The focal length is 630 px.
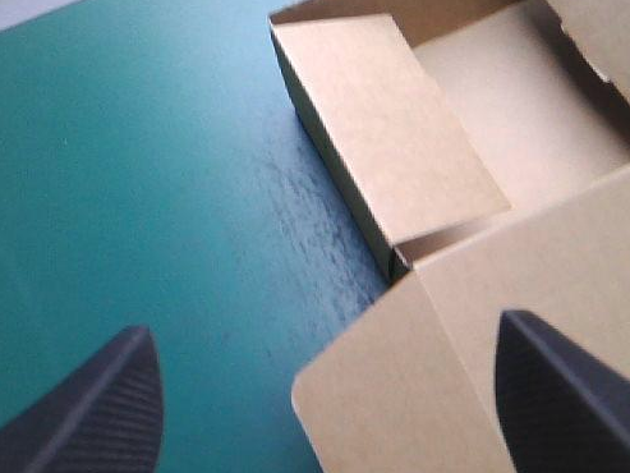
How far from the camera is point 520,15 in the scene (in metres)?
0.528

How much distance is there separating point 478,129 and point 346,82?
5.13 inches

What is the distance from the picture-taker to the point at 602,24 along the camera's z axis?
1.491ft

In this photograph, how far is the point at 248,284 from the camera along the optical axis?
47.3cm

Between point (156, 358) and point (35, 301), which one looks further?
point (35, 301)

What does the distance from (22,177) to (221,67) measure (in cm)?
19.1

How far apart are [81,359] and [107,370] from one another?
1.309ft

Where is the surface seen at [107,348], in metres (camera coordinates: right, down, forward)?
(-0.035, 0.019, 0.109)

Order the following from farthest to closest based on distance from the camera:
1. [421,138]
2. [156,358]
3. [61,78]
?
[61,78] → [421,138] → [156,358]

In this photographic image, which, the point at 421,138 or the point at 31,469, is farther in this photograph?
the point at 421,138

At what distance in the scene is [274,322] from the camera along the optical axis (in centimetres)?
46.1

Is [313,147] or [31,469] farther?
[313,147]

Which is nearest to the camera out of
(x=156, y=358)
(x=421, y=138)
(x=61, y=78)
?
(x=156, y=358)

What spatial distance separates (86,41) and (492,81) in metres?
0.364

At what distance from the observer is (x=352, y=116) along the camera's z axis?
0.411m

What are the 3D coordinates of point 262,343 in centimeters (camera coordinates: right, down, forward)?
(-3.7, 7.6, 45.6)

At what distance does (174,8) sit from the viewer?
0.575 meters

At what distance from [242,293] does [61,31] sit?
12.40 inches

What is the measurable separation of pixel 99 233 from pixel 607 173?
0.392m

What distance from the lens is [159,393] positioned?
12.0 cm

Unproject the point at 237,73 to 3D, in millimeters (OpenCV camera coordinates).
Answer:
(-68, -142, 542)

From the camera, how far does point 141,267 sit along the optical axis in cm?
48.8

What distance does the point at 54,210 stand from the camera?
51.6 cm
